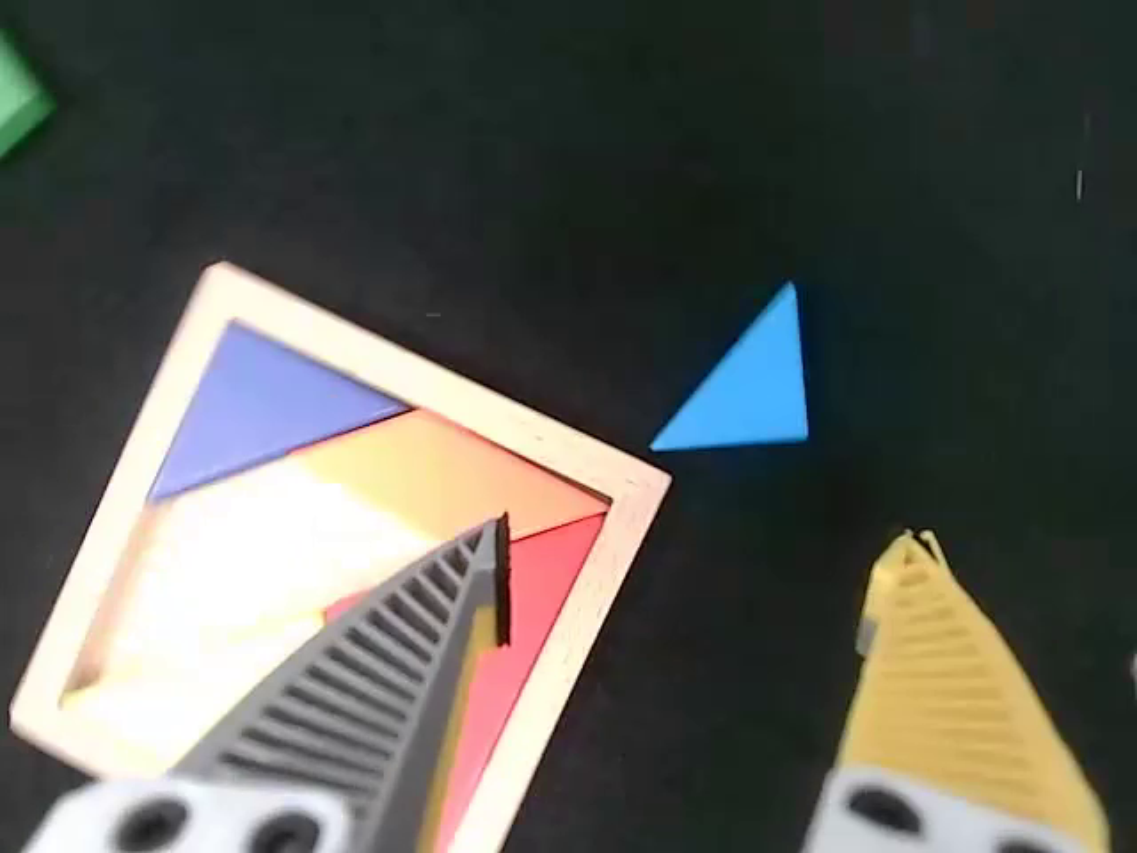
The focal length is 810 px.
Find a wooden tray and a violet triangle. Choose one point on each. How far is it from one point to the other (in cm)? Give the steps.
Wooden tray: pixel (445, 393), depth ≈ 18.7 cm
Violet triangle: pixel (249, 411), depth ≈ 19.5 cm
Gap in the image plane ≈ 4.8 cm
Depth gap = 19.5 - 18.7 = 0.8 cm
Straight-line distance = √(gap in the image plane² + depth gap²) = √(4.8² + 0.8²) = 4.9 cm
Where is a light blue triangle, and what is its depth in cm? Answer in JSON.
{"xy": [747, 382], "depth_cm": 18.4}
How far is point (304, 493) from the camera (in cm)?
19.4
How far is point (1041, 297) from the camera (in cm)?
17.6
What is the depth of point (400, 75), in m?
0.196
